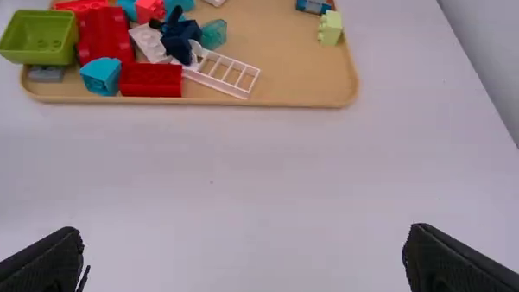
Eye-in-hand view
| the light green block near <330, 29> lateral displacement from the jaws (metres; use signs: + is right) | +0.105 |
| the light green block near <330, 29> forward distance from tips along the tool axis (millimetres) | 359 |
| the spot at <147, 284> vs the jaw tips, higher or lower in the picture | lower |
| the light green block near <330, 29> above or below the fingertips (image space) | above |
